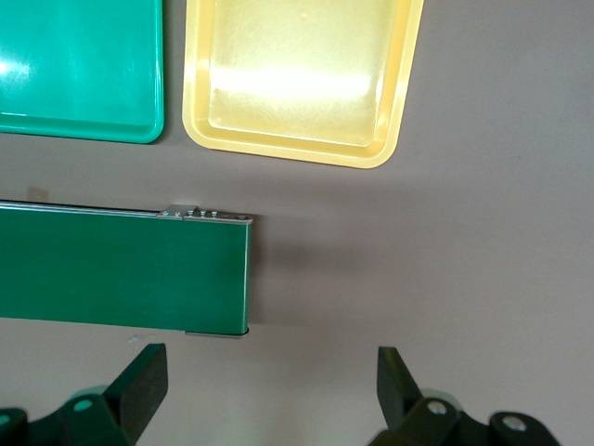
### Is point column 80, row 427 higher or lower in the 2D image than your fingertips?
lower

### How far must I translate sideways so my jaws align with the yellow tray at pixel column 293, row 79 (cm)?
0.7 centimeters to the right

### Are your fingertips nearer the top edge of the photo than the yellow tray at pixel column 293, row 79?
no

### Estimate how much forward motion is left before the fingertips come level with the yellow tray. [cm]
~31.1 centimeters

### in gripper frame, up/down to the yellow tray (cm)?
20.7 centimeters up

